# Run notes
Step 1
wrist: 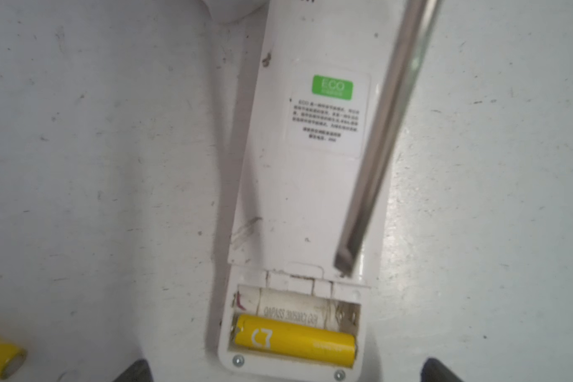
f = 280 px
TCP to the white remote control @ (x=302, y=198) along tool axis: 3.1cm.
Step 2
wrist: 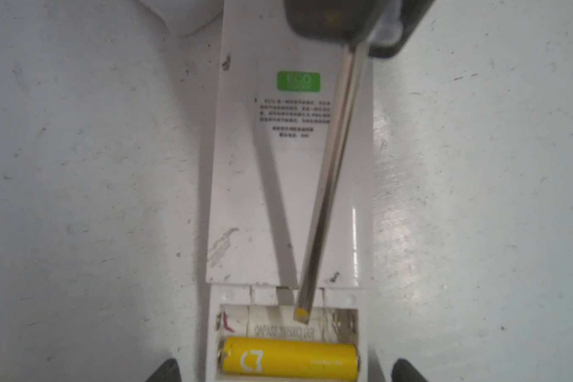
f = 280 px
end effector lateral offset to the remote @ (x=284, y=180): Right: 0.3cm.
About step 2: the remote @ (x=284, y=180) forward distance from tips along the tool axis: 2.7cm.
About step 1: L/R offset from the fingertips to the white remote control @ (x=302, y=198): Right: 1.0cm.
